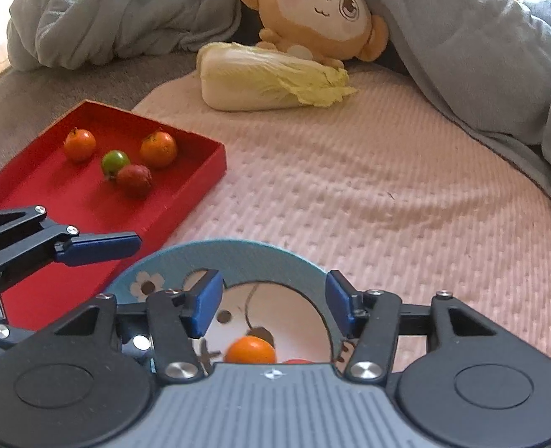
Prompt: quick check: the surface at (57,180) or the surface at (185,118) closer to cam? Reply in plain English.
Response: Checking the surface at (57,180) against the surface at (185,118), the one with less depth is the surface at (57,180).

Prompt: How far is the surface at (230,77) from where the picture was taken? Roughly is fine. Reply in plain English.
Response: The surface at (230,77) is at a depth of 33 centimetres.

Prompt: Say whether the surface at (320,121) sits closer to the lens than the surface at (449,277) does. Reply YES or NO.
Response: NO

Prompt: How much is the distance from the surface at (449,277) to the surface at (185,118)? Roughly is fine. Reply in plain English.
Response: The surface at (449,277) and the surface at (185,118) sit about 34 centimetres from each other.

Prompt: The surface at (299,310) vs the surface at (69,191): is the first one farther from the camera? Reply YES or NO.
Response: NO

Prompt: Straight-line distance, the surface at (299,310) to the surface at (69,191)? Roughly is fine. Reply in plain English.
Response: The surface at (299,310) and the surface at (69,191) are 27 centimetres apart.

